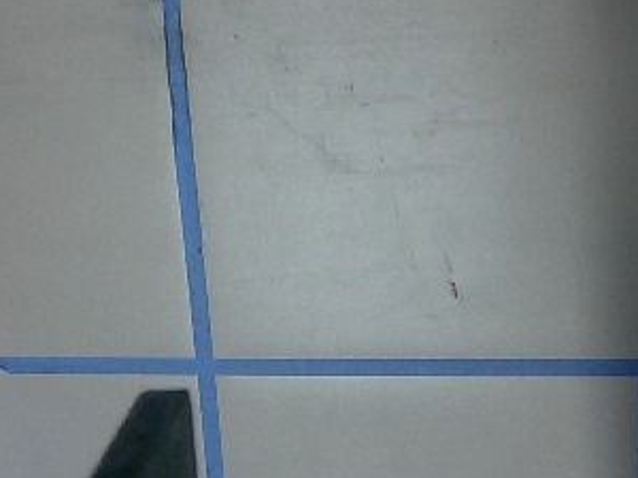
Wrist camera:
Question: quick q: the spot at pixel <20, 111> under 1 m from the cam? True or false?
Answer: true

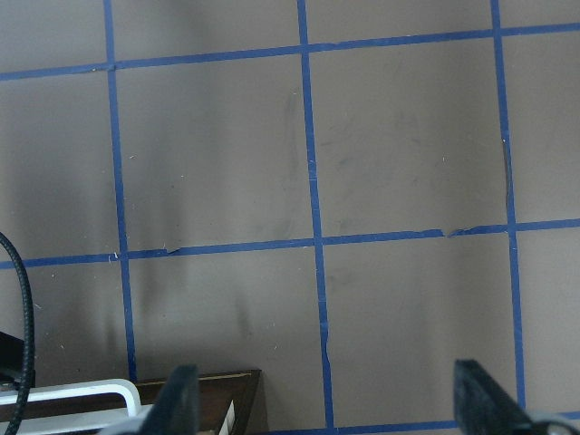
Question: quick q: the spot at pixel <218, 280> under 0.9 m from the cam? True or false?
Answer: true

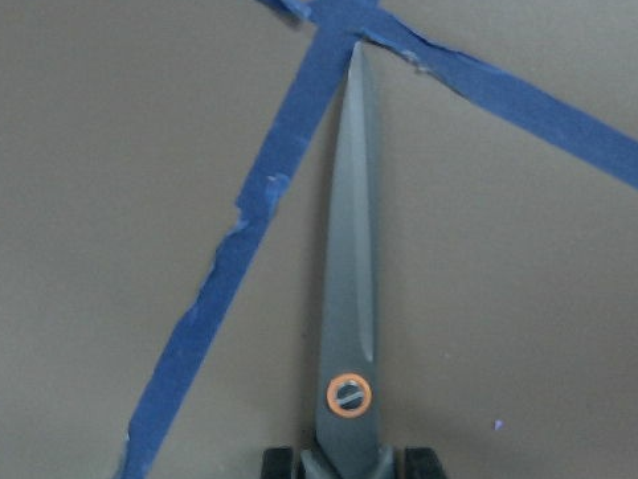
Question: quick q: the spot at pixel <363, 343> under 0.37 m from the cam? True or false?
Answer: true

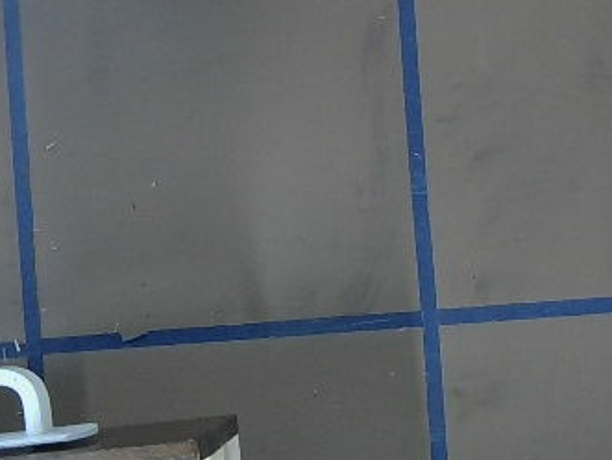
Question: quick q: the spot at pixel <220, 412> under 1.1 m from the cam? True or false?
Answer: true

